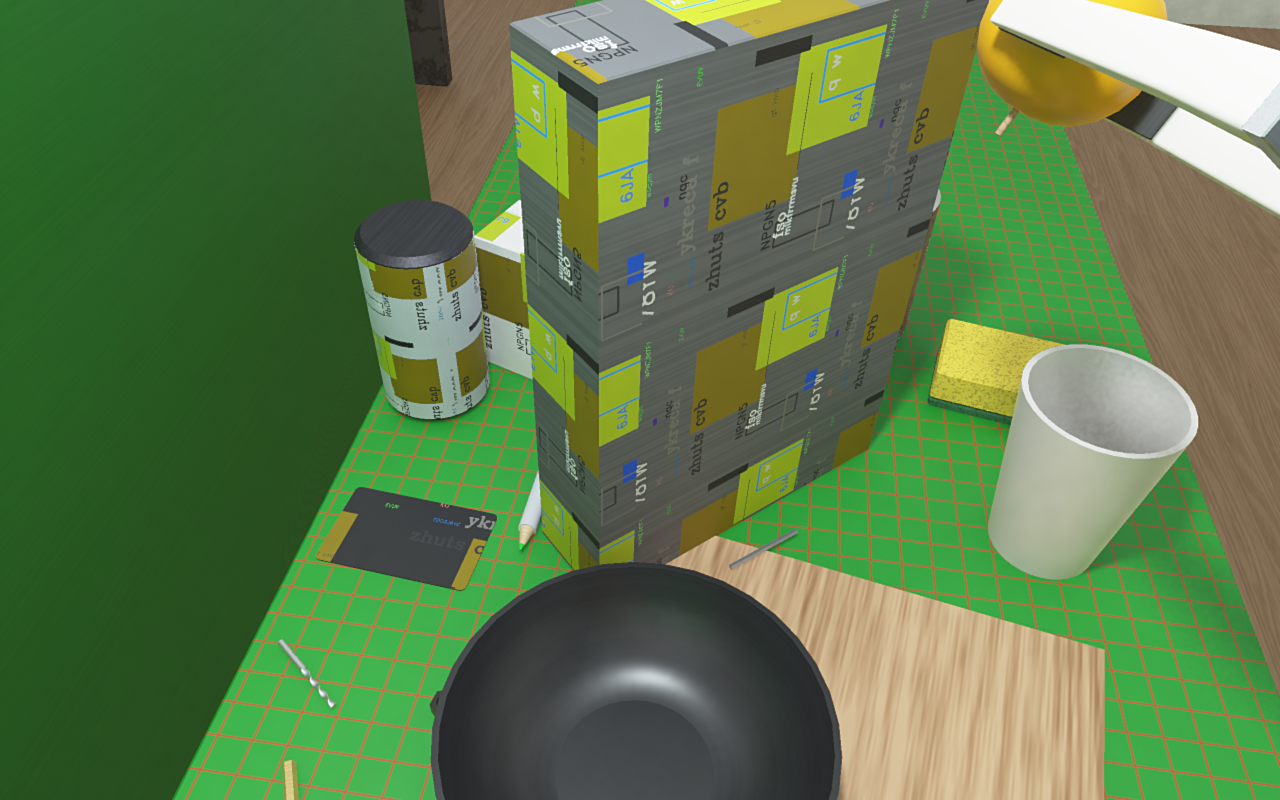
Operator: Can you measure the can @ <425, 307> to point <762, 329> in cm?
Robot: About 19.9 centimeters, straight-line.
Operator: How far from the camera would you say the cup @ <1072, 477> is in cm?
Robot: Close to 46.4 centimeters.
Operator: Which one's nearer, the box @ <720, 247> or the can @ <425, 307>?
Robot: the box
Operator: Which of point <141, 682> and point <422, 220> is at the greater distance from the camera?
Robot: Point <141, 682> is deeper.
Operator: the depth at point <853, 699> in cm?
Robot: It's roughly 46.7 centimeters from the lens.
